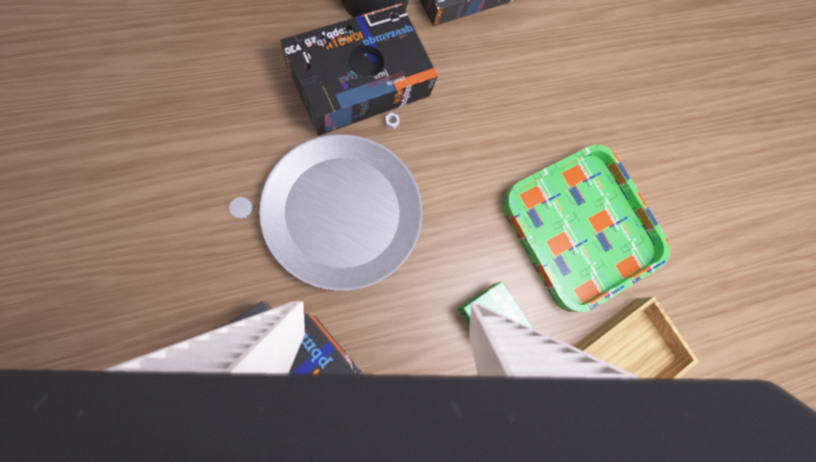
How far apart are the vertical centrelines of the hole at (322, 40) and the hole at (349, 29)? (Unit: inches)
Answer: 1.1 inches
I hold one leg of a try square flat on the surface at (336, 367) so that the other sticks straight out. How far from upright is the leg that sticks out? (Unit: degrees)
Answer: 0°
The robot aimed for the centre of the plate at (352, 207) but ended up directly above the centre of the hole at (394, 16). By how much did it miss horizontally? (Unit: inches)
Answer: 7.4 inches
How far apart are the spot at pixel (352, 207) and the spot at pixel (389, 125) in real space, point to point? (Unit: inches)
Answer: 3.6 inches
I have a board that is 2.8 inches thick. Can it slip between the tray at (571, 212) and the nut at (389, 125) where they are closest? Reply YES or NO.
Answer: YES
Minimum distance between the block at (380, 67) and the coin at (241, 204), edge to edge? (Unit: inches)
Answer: 3.5 inches
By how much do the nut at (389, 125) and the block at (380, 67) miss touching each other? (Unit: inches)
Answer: 0.2 inches
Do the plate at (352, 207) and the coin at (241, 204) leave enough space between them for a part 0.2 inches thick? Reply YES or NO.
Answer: YES
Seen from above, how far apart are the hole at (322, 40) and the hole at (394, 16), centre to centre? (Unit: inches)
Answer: 2.9 inches
